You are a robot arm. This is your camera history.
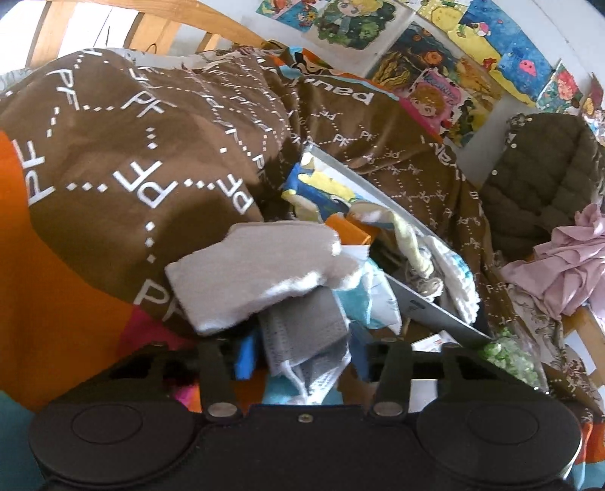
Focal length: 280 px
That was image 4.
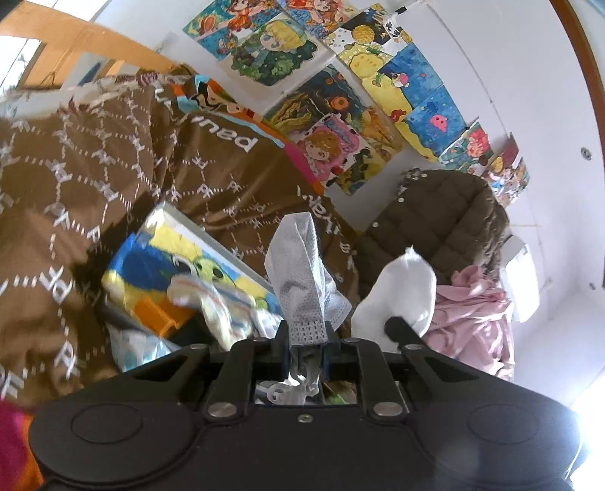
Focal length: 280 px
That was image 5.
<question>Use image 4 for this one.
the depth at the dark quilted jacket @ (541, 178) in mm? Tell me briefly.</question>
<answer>679 mm from the camera.</answer>
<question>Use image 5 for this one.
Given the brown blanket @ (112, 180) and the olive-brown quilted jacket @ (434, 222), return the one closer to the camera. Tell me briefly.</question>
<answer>The brown blanket is the nearer one.</answer>
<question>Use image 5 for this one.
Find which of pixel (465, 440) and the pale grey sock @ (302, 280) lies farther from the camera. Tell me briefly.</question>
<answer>The pale grey sock @ (302, 280) is further away.</answer>
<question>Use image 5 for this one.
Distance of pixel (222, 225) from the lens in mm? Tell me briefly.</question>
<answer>Roughly 566 mm.</answer>
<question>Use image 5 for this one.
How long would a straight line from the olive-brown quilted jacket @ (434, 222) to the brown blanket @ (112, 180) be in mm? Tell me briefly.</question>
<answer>I'd say 951 mm.</answer>
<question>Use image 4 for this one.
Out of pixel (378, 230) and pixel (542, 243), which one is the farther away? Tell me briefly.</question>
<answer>Pixel (542, 243) is further.</answer>
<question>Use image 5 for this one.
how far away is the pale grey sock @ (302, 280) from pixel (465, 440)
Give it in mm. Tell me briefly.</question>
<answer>Just about 101 mm.</answer>
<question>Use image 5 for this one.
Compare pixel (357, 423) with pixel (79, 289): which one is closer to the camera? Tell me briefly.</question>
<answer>Pixel (357, 423) is the nearer one.</answer>
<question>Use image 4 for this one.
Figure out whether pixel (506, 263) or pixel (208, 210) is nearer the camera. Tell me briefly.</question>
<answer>pixel (208, 210)</answer>
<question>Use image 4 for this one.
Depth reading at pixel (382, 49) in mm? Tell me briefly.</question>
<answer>I'd estimate 881 mm.</answer>
